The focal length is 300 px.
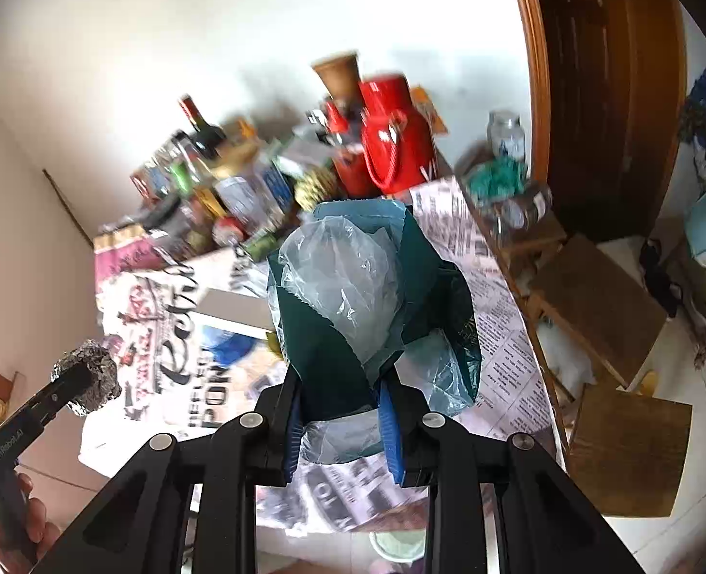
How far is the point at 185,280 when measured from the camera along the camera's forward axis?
0.508 metres

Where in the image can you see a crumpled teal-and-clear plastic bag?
(370, 300)

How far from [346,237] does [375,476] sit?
0.236m

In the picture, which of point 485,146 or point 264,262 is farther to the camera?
point 485,146

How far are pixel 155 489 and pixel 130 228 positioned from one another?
28.71 inches

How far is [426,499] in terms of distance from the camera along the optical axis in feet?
0.694

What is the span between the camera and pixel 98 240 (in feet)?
1.775

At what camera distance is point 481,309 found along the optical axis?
1.021 feet

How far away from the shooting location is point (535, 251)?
0.657 m

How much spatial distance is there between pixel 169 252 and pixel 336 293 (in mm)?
510

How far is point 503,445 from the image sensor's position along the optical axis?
68mm

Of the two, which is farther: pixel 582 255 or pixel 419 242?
pixel 582 255

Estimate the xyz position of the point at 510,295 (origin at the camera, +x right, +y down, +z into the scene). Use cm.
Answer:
(18.1, 0.9, 30.8)

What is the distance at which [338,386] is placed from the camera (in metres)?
0.101

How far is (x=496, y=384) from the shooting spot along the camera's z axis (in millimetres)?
256

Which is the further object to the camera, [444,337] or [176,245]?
[176,245]

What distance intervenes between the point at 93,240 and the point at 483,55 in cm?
141.4

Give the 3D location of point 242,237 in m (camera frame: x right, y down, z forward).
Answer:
(-0.204, -0.092, 0.520)
